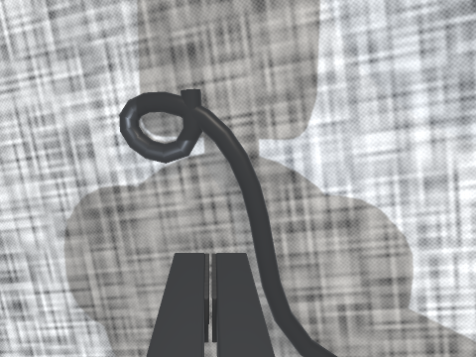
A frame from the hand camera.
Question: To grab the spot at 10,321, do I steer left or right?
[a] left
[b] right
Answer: [a] left

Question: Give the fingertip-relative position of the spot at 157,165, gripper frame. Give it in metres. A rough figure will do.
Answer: Left 0.02 m, up 0.01 m and forward 0.04 m

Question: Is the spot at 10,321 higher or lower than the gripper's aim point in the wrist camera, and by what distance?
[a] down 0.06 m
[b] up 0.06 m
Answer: [a] down 0.06 m

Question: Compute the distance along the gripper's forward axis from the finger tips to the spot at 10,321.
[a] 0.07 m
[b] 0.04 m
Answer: [b] 0.04 m

